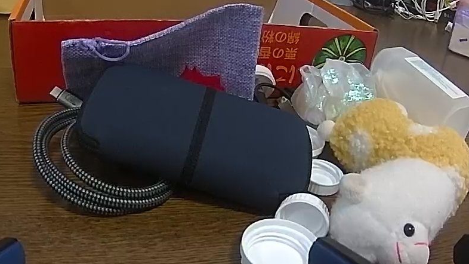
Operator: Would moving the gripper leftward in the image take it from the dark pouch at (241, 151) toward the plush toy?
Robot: No
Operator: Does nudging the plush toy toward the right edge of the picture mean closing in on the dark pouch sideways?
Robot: No
